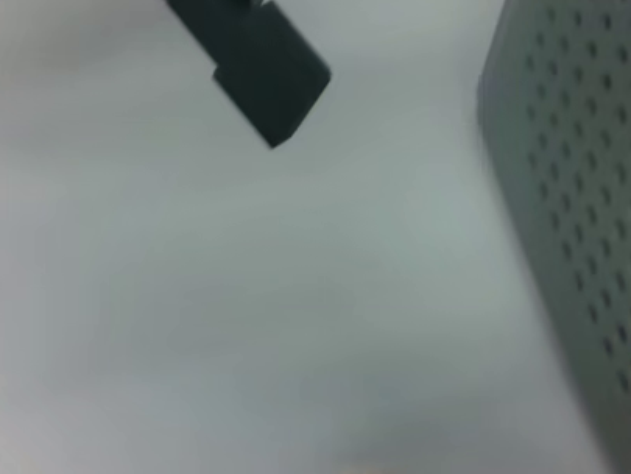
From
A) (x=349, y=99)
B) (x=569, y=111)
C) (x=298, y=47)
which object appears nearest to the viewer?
(x=298, y=47)

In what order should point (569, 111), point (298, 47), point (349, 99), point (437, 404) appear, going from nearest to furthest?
point (298, 47) → point (569, 111) → point (437, 404) → point (349, 99)

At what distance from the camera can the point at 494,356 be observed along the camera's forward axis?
299mm

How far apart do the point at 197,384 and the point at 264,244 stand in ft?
0.174

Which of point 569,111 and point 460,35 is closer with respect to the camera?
point 569,111

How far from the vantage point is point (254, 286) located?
0.305 meters

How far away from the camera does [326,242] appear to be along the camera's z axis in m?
0.314

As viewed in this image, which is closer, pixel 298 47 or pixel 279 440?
pixel 298 47

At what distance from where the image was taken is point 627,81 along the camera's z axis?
0.728ft

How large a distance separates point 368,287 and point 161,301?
67 millimetres

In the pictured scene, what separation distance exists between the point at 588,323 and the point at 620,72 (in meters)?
0.075

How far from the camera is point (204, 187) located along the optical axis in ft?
1.051

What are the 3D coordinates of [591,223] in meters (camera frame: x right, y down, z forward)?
(0.072, -0.003, 0.251)

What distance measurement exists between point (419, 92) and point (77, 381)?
15.8 centimetres

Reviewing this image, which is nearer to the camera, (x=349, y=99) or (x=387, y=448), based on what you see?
(x=387, y=448)

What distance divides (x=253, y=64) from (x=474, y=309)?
0.513ft

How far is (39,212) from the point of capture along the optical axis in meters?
0.311

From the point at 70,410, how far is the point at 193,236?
69mm

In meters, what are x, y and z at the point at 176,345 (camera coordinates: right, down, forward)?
(-0.043, 0.034, 0.293)

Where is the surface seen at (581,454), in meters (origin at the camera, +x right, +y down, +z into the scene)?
(0.080, 0.065, 0.286)

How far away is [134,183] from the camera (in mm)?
319

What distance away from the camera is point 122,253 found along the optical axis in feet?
1.005

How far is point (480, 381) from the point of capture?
0.295 metres
